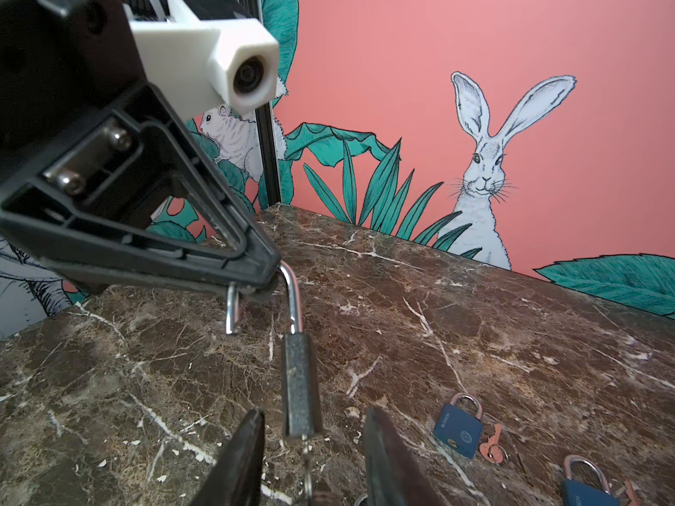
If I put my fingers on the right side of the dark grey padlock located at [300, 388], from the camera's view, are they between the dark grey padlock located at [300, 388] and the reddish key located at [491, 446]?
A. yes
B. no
A. yes
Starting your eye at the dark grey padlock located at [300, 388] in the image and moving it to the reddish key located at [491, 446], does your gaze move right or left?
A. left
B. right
B. right
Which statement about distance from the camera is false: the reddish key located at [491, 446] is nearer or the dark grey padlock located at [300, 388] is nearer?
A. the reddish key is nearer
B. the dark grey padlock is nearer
A. the reddish key is nearer
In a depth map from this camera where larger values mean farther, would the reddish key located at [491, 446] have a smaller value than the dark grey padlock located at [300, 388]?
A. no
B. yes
A. no
